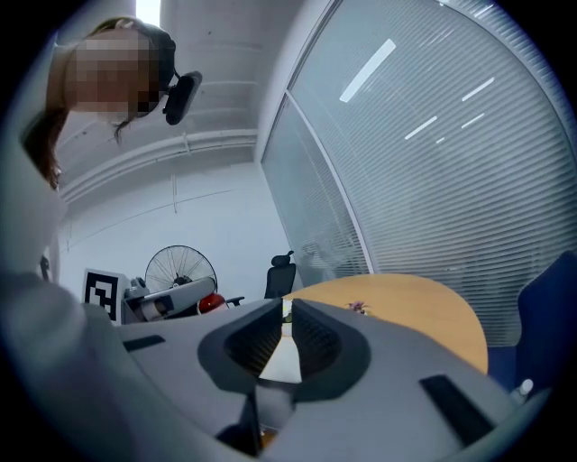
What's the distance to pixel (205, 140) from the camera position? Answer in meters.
approx. 1.480 m
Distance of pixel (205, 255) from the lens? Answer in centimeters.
approx. 155.4 cm
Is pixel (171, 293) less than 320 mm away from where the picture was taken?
yes
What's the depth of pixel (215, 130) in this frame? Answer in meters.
approx. 1.846 m
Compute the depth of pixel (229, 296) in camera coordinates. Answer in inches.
approx. 60.4 in
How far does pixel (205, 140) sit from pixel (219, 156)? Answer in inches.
approx. 19.5 in
